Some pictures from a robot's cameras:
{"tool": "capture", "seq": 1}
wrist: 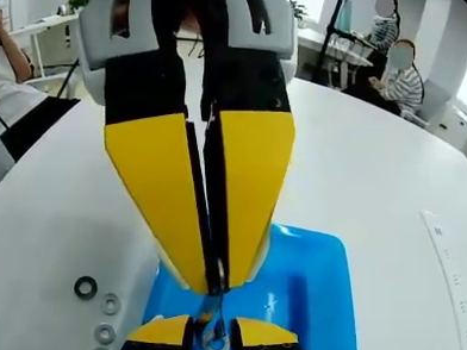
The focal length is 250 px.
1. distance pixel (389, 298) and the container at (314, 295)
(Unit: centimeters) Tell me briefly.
~9.9 cm
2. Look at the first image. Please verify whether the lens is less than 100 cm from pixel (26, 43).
no
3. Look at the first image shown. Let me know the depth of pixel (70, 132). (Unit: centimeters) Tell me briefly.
Approximately 29.4 cm.
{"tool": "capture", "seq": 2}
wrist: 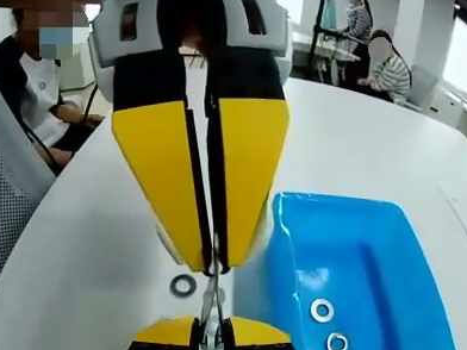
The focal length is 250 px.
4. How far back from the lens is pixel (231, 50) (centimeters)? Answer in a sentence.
The camera is 7.7 cm from pixel (231, 50).
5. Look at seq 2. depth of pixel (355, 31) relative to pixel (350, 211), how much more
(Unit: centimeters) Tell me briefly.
by 135.0 cm
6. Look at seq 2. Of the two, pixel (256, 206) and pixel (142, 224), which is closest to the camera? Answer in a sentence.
The closer one is pixel (256, 206).
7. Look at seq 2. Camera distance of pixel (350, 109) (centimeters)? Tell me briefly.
Around 54.2 cm.
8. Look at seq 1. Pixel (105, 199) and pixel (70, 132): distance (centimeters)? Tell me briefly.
Somewhere around 15.1 cm.
